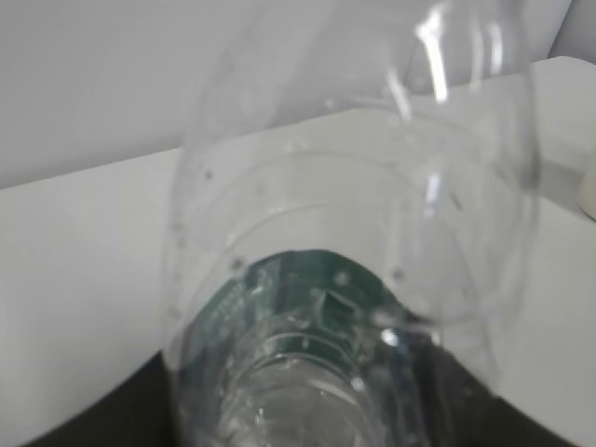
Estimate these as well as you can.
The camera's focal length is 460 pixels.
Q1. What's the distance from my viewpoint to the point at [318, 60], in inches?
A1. 15.0 in from the camera.

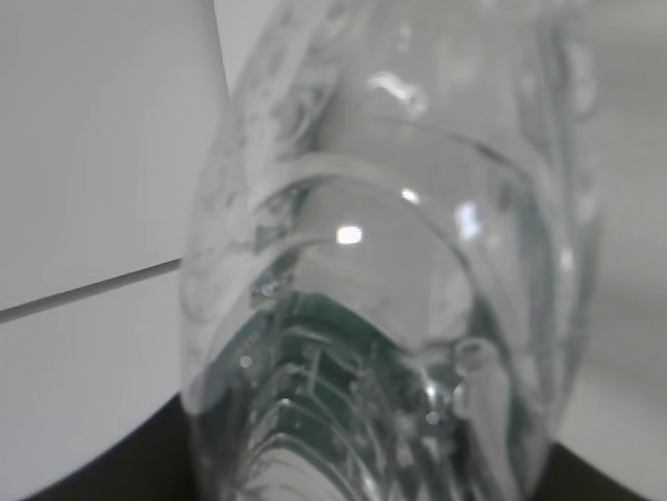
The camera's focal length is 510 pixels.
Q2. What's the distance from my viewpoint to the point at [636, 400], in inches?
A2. 7.8 in from the camera.

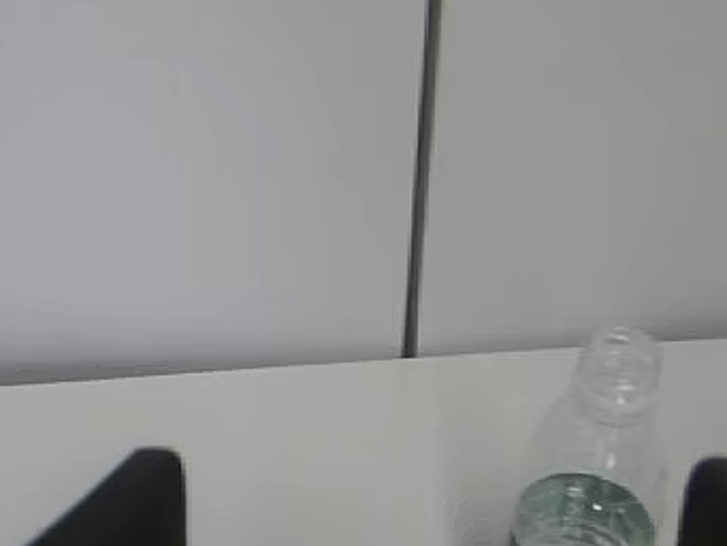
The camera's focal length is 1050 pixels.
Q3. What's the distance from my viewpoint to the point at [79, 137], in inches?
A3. 21.8 in from the camera.

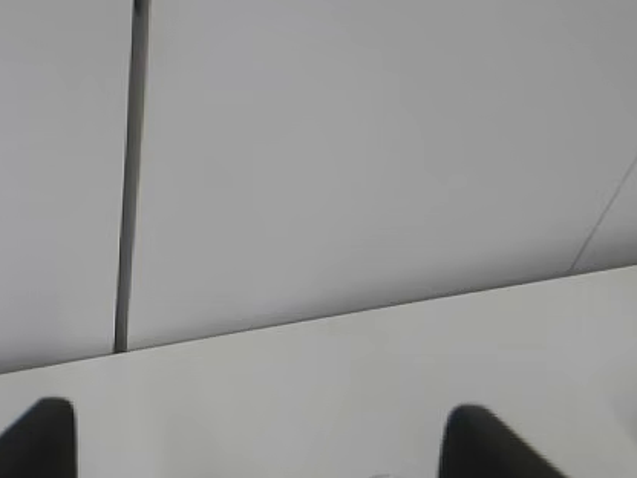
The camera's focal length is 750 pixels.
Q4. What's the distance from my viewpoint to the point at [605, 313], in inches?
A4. 24.7 in from the camera.

